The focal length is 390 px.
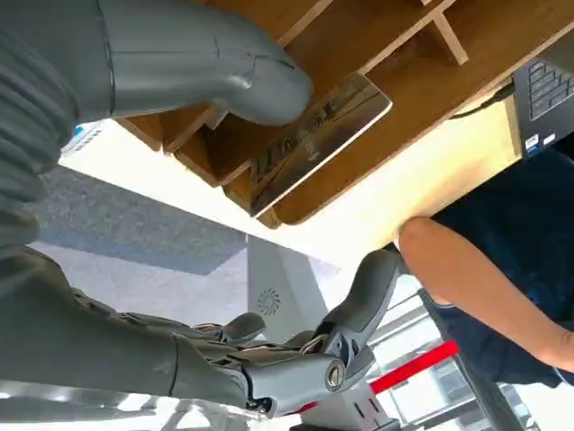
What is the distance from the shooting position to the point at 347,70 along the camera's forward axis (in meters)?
0.138

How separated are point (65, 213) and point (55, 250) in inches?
10.69

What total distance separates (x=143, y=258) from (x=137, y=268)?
10.7 cm

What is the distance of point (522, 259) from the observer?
0.601 metres

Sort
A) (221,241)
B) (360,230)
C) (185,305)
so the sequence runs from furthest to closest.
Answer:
1. (185,305)
2. (221,241)
3. (360,230)

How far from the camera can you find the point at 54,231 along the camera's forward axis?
4.994ft

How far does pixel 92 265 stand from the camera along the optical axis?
1.804 meters

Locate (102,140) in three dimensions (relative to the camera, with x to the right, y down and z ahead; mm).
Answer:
(-125, -51, 268)

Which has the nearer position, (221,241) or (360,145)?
(360,145)

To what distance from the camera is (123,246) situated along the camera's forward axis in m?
1.752

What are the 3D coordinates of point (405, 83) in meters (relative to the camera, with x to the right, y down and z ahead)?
(0.048, -0.053, 0.153)

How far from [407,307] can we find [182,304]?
231.9cm

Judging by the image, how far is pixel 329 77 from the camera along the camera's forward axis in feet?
0.468

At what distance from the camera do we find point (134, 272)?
6.481ft

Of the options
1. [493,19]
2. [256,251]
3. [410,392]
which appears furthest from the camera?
[410,392]

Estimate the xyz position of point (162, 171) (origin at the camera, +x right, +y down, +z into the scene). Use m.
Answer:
(-0.098, -0.035, 0.313)

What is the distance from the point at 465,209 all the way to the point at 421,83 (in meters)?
0.570

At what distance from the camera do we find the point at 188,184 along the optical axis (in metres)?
0.338

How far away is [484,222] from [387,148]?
57.1cm

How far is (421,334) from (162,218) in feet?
9.866

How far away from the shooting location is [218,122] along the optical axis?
163 millimetres

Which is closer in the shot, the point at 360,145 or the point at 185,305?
the point at 360,145
